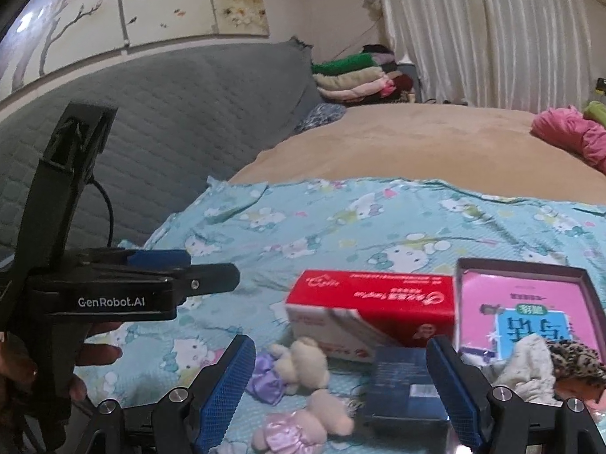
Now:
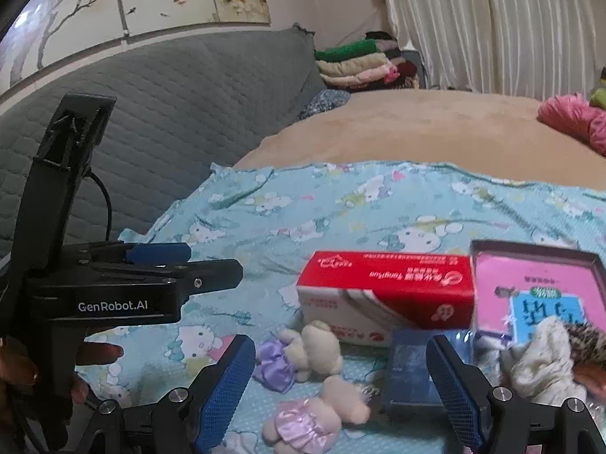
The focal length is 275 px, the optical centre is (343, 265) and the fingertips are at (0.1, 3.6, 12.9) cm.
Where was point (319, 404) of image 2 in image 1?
[306, 416]
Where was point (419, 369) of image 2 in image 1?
[400, 385]
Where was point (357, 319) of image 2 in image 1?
[343, 337]
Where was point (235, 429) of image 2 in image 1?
[227, 438]
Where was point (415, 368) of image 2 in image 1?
[396, 384]
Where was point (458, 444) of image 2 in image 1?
out of view
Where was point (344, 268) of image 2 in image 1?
[331, 287]
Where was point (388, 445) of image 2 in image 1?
out of view
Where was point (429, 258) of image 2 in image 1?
[413, 278]
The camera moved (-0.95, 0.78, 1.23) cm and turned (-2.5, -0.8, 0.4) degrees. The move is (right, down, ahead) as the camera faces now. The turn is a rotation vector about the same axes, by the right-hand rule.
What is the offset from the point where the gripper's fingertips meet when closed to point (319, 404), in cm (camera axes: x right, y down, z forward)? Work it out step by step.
In image 1: (306, 416)
Lens distortion: too large to triangulate
Estimated depth ≈ 23.2 cm
Right of the camera ≈ -2.3 cm
Down from the camera ≈ 12.9 cm
From the fingertips = (right, down, depth) − fingertips = (-2.3, 12.9, 23.2) − (0.1, 3.6, 12.9) = (-2.4, 9.3, 10.3) cm
Between the fingers? no
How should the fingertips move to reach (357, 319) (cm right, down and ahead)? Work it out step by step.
In image 1: (343, 337)
Lens distortion: small
Corrected for the turn = (343, 337) rotated by (2.5, 0.8, -0.4) degrees = (347, 324)
Disparity in x = 347 − 357 = -10 px
Pixels from centre = 347 − 343 = 4 px
Depth = (focal length × move right − pixels from centre × move ahead) / disparity = (275 × (-0.95) − 4 × 1.23) / (-10) = (-261.25 − 4.92) / (-10) = -266.17 / (-10) = 26.6 cm
Right of the camera = (x − centre x) × depth / focal length = (357 − 343) × 26.6 / 275 = 1.4 cm
Down from the camera = (y − centre y) × depth / focal length = (319 − 265) × 26.6 / 275 = 5.2 cm
From the fingertips = (right, down, depth) − fingertips = (1.4, 5.2, 26.6) − (0.1, 3.6, 12.9) = (1.3, 1.6, 13.7) cm
Between the fingers? no
